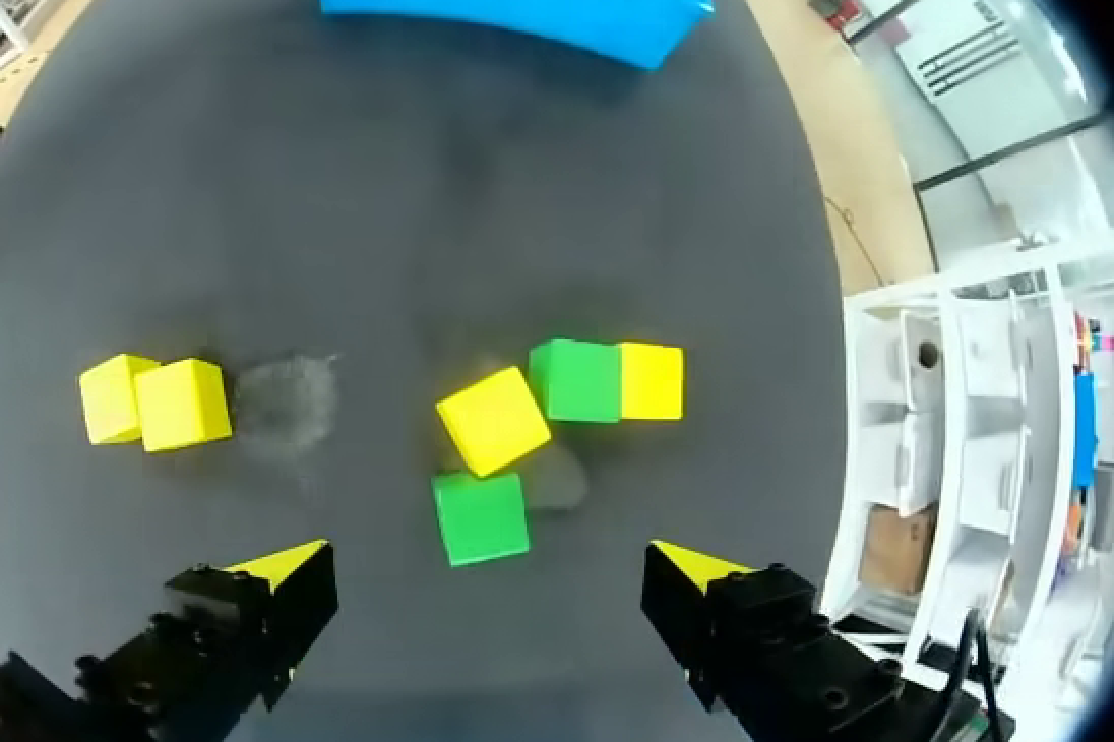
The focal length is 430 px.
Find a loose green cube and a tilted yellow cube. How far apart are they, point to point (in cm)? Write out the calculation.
Loose green cube: at (482, 517), depth ≈ 14.5 cm
Tilted yellow cube: at (494, 419), depth ≈ 14.7 cm
Difference across the image ≈ 3.4 cm
Depth difference = 14.7 − 14.5 = 0.2 cm
Distance = √(difference across the image² + depth difference²) = √(3.4² + 0.2²) = 3.4 cm
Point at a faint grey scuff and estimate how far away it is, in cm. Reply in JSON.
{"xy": [289, 403], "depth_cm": 15.9}
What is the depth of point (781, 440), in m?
0.210
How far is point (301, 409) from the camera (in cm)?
16.0
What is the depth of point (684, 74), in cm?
21.1
